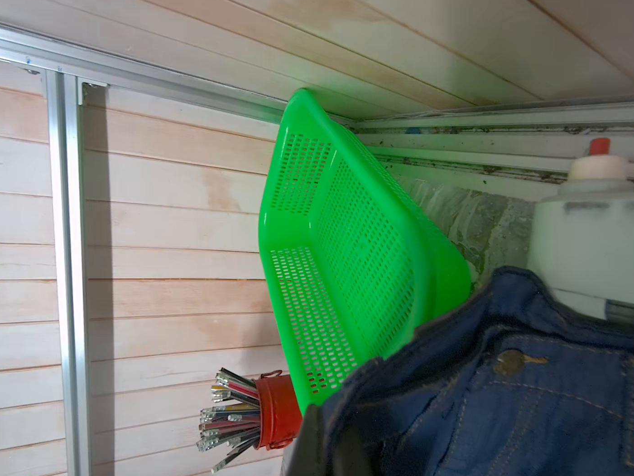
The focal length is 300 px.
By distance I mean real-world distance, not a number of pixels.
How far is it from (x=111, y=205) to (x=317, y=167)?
1.040ft

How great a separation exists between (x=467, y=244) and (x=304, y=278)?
27.9 centimetres

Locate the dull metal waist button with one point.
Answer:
(509, 361)

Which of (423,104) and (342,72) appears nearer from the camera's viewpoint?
(342,72)

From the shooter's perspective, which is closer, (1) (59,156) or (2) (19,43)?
(2) (19,43)

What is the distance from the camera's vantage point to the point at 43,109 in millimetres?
408

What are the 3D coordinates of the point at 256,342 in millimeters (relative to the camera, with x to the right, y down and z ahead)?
(-122, 199, 620)

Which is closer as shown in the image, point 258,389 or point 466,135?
point 466,135

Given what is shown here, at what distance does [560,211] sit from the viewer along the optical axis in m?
0.160

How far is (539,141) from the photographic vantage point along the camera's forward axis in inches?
10.37

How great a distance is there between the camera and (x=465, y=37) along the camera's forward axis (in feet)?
0.637

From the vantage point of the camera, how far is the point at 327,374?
1.276 feet

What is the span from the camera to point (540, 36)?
0.573 ft

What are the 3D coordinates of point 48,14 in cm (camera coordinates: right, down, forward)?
(-24.9, -19.4, 29.4)

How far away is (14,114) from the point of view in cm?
40.0

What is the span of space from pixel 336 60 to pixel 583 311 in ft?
0.852

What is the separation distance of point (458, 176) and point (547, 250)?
6.59 inches

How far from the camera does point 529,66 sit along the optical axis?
213 mm
